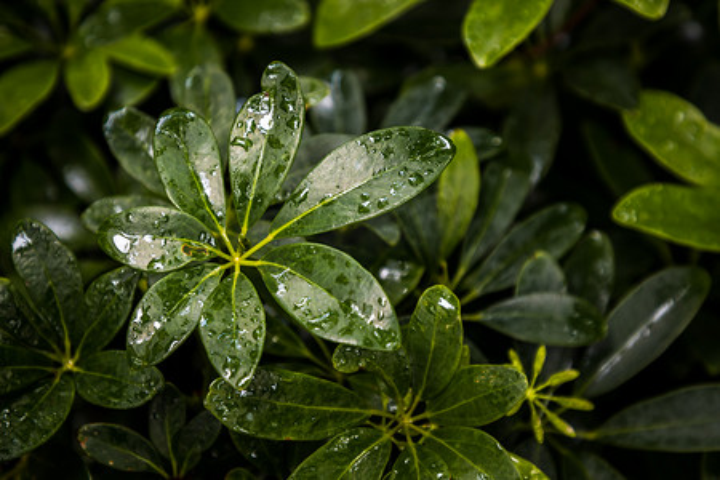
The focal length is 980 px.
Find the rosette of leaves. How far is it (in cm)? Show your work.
Location: (255, 242)
Edge pixels: (133, 312), (453, 146)
Apparent span = sqrt((453 - 133)^2 + (312 - 146)^2) = 360 px
True span ≈ 16.6 cm
Distance = focal length * true span / apparent span = 980 * 16.6 / 360 = 45.2 cm
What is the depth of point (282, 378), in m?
0.455
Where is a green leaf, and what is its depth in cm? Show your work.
Location: (364, 180)
Edge pixels: (272, 226), (447, 140)
Apparent span = sqrt((447 - 272)^2 + (226 - 140)^2) = 195 px
True span ≈ 8.9 cm
Distance = focal length * true span / apparent span = 980 * 8.9 / 195 = 44.7 cm
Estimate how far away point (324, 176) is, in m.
0.455
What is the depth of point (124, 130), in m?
0.521
